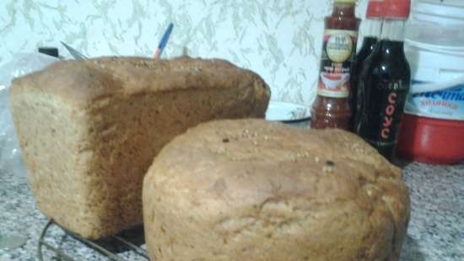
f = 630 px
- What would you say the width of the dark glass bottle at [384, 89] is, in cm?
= 5.5
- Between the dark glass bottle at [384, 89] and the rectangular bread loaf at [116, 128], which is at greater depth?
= dark glass bottle
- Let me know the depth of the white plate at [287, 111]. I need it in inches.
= 33.2
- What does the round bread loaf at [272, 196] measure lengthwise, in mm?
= 200
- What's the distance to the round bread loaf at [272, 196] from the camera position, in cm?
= 46.3
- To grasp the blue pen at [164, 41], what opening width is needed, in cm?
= 0.7
